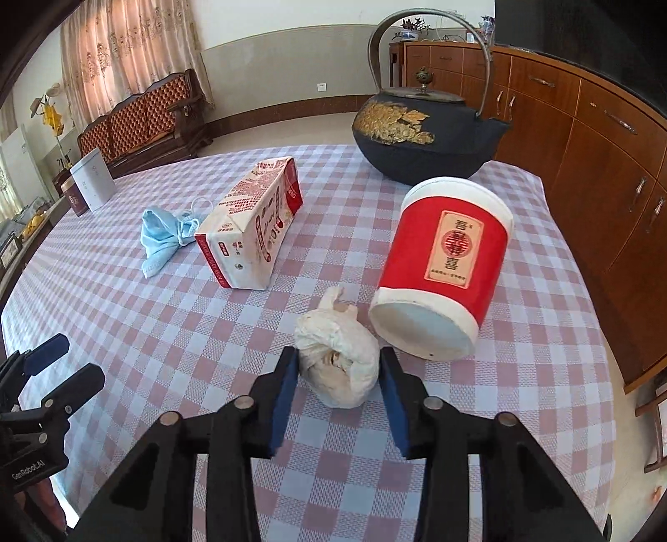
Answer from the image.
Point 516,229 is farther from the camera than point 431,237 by 8.1 cm.
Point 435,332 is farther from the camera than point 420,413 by 3.0 cm.
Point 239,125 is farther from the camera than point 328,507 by 194.2 cm.
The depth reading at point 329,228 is 20.5 cm.
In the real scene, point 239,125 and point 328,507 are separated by 274.7 cm, point to point.
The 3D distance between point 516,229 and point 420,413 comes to 20.6 cm.
